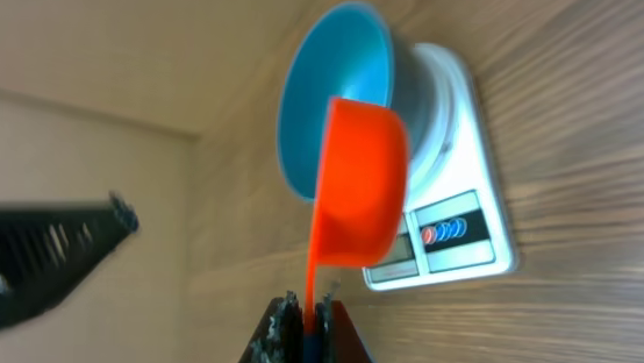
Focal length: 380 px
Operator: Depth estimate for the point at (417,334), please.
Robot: ~33.3 centimeters
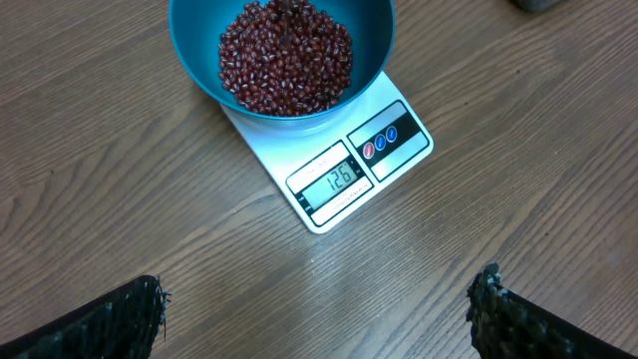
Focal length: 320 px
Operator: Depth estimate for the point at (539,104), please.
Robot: ~35.6 centimeters
